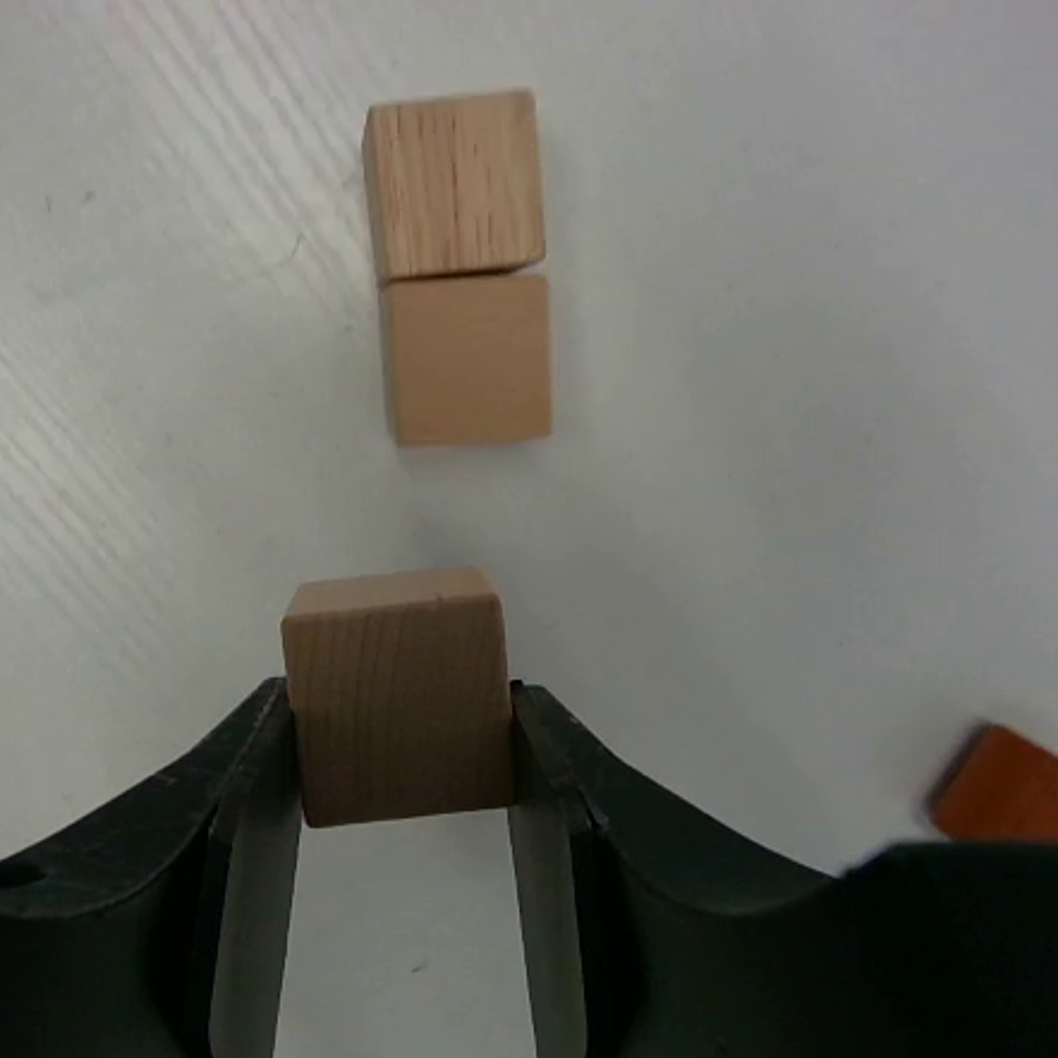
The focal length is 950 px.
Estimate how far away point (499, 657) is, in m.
0.13
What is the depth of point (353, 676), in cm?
13.1
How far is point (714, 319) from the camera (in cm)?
20.5
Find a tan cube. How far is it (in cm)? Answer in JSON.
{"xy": [451, 166], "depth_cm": 16.6}
